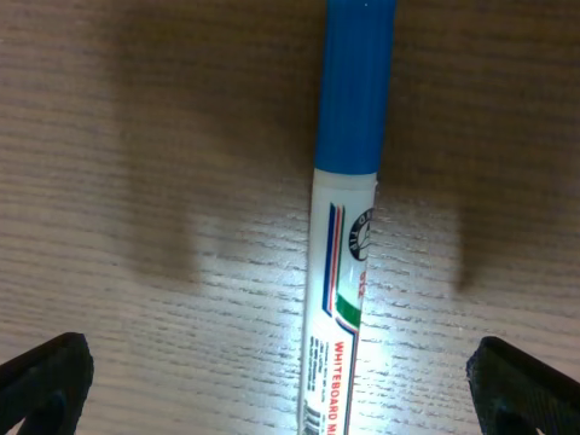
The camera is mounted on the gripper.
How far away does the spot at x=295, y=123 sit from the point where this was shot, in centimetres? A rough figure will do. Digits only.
10
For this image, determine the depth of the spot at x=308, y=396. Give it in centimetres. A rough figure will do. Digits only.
11
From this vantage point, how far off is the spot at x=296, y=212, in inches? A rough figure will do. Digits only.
4
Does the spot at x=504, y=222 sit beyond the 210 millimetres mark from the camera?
No.
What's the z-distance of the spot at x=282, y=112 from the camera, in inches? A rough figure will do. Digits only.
4
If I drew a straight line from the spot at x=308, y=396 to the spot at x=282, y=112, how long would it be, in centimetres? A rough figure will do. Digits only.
8
